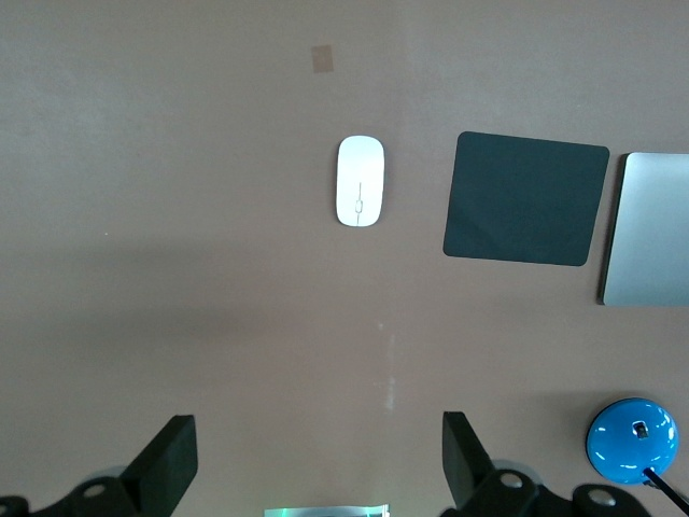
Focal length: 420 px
Question: To push the white mouse toward the blue desk lamp, should I put my hand on the right or left side of the white mouse, as seen from the camera?
Answer: left

Question: Treated as a south-up map, would the white mouse lie to the south of the blue desk lamp?
Answer: yes

Question: To make the blue desk lamp bump the white mouse by a sideways shove, should the shove go rightward or leftward, as the camera sees it?
Answer: leftward

